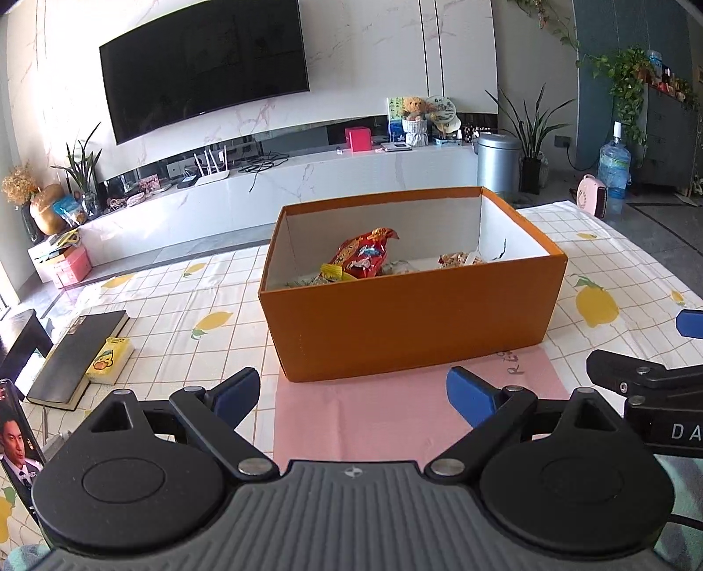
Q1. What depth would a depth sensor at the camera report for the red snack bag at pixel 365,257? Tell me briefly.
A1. About 0.4 m.

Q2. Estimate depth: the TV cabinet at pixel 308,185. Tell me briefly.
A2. 1.6 m or so.

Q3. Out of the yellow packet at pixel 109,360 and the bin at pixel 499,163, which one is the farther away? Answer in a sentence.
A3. It's the bin.

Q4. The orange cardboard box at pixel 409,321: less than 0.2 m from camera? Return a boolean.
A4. false

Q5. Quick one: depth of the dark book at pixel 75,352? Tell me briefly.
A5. Maybe 0.4 m.

